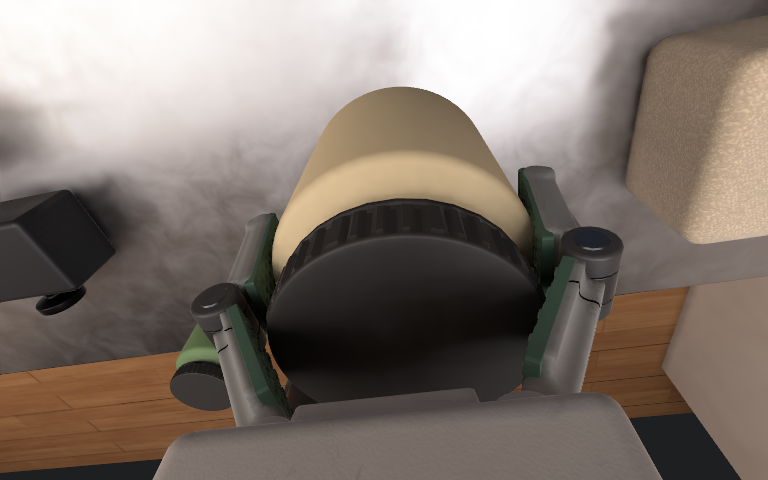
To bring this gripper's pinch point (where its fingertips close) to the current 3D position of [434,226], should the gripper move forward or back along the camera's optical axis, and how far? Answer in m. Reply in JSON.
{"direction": "back", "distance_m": 0.069}

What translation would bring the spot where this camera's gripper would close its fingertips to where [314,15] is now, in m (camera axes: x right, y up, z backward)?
(-0.076, 0.220, -0.212)

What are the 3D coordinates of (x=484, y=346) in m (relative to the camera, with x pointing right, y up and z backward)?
(0.030, -0.032, -0.110)

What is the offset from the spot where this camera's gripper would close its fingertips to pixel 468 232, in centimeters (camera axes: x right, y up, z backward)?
(1.7, -0.6, 6.4)

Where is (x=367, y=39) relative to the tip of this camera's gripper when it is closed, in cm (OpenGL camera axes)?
(-2.3, 20.2, -22.3)

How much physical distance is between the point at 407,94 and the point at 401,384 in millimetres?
126

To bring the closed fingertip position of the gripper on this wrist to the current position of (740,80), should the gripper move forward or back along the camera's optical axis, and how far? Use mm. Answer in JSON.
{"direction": "forward", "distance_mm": 119}

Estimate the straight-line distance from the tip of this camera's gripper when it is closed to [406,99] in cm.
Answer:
5.5

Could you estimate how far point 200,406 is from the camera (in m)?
0.492

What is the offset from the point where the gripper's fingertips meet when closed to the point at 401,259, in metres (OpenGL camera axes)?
(-0.001, -0.013, 0.067)

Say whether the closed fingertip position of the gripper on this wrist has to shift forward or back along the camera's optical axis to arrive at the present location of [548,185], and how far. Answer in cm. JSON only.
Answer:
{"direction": "back", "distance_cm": 2.5}

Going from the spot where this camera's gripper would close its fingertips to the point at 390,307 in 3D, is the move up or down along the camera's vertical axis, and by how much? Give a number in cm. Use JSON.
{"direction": "down", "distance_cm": 2.7}

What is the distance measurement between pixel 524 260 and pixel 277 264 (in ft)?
0.271

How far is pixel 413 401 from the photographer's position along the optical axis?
0.066 meters

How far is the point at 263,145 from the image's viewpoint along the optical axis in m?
0.449

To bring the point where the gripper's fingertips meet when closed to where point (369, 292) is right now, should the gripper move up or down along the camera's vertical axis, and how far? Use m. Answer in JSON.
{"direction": "down", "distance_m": 0.022}

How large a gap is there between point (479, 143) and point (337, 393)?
10.8cm

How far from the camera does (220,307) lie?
0.113m

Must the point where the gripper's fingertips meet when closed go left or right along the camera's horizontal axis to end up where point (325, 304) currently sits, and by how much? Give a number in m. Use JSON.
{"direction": "left", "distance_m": 0.021}

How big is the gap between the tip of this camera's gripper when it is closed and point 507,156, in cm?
34.2
